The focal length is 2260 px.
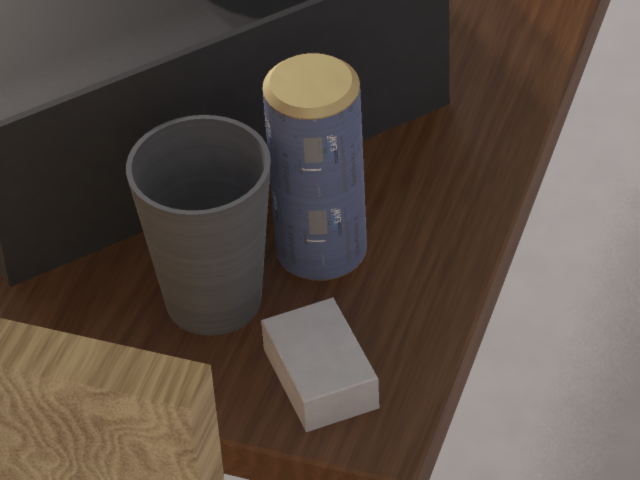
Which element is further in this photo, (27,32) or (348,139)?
(27,32)

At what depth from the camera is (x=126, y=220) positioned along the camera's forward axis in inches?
52.35

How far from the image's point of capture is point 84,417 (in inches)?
30.57

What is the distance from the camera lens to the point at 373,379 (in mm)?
1219

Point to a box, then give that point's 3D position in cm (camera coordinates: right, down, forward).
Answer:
[320, 364], at (0.0, 6.8, 122.7)

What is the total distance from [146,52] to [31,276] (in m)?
0.204

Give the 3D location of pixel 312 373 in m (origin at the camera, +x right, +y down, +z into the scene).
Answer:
(-0.004, 0.072, 1.223)

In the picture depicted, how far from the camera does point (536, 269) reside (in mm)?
2460

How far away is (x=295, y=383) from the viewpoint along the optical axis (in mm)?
1219

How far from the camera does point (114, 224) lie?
1.327 meters

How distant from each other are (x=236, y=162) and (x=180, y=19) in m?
0.241

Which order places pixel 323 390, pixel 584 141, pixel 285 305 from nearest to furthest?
pixel 323 390 < pixel 285 305 < pixel 584 141

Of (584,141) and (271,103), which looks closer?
(271,103)

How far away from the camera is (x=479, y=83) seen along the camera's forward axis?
56.02 inches

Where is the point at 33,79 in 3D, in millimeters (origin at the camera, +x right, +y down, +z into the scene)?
(-183, -102, 1440)

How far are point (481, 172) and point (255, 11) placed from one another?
0.689ft

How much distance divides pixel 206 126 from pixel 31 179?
0.344 ft

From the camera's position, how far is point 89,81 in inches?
56.56

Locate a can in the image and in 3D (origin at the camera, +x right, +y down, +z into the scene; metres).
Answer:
(316, 165), at (-0.002, -0.041, 1.237)
